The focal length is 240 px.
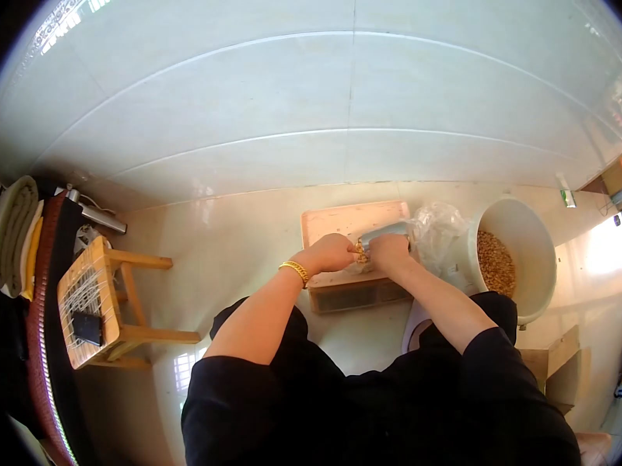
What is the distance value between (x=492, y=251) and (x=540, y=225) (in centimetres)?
19.8

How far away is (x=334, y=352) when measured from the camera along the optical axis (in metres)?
0.655

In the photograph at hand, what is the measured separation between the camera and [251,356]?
0.242 m

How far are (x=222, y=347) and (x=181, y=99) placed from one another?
1.746 feet

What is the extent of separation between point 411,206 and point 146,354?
1199mm

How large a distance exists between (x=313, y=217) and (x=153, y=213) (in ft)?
2.570

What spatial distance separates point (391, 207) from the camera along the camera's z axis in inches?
28.08

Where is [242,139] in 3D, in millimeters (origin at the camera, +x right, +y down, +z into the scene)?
(-200, -268, 636)

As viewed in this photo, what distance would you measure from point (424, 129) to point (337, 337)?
68.3cm

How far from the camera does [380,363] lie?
59.8cm

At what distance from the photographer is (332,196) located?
0.873 m

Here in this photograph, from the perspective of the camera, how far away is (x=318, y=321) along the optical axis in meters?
0.728

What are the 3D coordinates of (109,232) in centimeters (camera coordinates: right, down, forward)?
(-102.5, -1.1, 89.8)

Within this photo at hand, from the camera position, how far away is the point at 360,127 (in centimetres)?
60.4

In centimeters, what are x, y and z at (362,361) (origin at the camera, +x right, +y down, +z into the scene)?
(14.4, 37.3, 61.5)

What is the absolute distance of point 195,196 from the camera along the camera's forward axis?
2.969 ft

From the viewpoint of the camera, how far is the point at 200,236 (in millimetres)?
887

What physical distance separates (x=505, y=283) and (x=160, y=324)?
1.261 meters
